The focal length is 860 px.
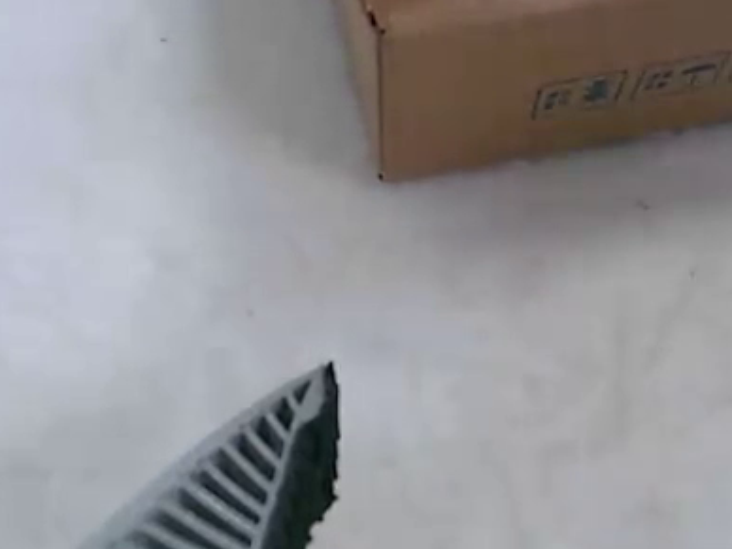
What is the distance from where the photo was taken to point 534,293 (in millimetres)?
179

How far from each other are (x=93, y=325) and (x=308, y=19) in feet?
0.289

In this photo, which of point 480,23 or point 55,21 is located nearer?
point 480,23

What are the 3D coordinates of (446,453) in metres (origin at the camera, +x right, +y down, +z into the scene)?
(0.016, 0.035, 0.169)

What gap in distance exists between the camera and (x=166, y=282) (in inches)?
7.11

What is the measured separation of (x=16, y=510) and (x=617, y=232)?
0.433ft

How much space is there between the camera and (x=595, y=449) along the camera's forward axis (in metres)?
0.167

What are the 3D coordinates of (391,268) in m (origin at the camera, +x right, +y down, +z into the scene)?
(0.005, -0.001, 0.184)

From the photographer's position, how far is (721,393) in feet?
0.569

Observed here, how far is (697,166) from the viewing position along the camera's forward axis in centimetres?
18.9

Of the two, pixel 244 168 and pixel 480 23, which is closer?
pixel 480 23

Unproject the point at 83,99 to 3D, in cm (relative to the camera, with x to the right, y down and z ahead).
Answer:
(-6.5, -4.0, 19.7)

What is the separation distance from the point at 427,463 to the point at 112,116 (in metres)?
0.105

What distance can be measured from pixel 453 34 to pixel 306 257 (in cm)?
6.3

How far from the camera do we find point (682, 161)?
0.189m

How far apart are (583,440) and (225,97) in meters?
0.110

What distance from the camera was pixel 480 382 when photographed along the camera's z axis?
173 millimetres

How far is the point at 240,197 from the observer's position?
7.48 inches

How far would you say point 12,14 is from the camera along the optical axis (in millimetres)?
204

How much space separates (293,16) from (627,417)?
12.0 centimetres
